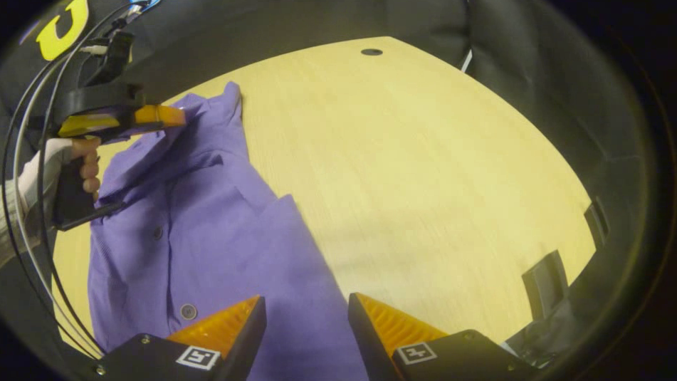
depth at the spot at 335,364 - 5.5 inches.
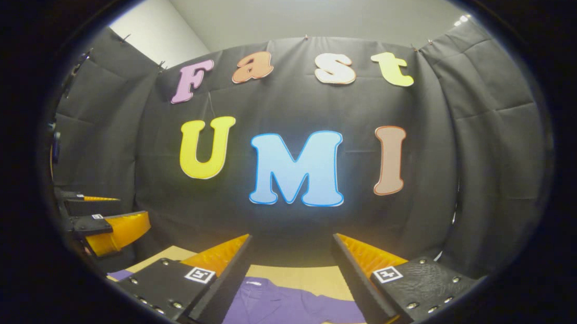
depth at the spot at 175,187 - 25.6 inches.
